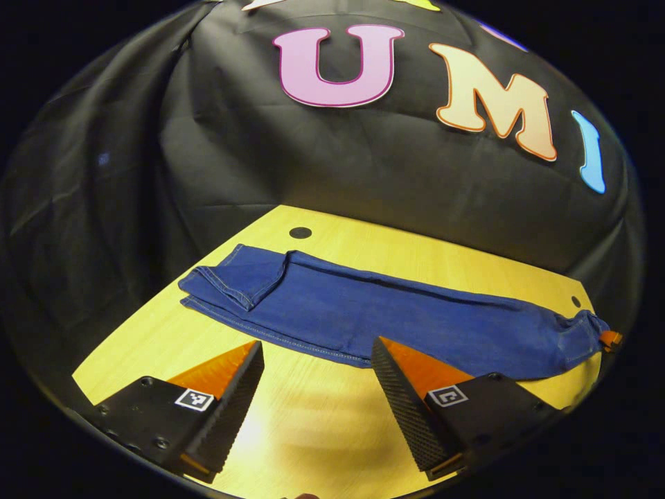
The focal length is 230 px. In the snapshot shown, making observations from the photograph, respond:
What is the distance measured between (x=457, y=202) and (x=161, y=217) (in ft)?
3.006

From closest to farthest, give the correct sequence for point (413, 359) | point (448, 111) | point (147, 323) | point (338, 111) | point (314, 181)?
point (413, 359) < point (147, 323) < point (448, 111) < point (338, 111) < point (314, 181)

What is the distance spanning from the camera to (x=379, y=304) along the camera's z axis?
0.342 meters

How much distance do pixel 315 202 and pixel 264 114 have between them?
0.326 meters

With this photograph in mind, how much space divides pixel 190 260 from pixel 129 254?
27.1 centimetres

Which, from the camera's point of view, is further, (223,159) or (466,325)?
(223,159)

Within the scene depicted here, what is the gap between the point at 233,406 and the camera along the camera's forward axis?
6.6cm

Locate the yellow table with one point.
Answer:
(303, 423)

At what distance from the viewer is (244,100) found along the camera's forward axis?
1.462 feet

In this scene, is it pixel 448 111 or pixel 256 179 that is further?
pixel 256 179

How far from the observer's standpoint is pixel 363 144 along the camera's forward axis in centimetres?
45.7

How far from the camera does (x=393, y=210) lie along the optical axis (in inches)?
21.51

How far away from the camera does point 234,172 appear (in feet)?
1.957

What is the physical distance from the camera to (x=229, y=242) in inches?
18.72

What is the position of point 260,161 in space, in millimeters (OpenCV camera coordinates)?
(-204, -291, 568)

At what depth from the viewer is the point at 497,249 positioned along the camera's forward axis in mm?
489

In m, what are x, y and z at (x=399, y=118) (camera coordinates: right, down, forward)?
(0.149, -0.318, 0.383)

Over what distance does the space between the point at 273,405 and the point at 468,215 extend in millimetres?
571
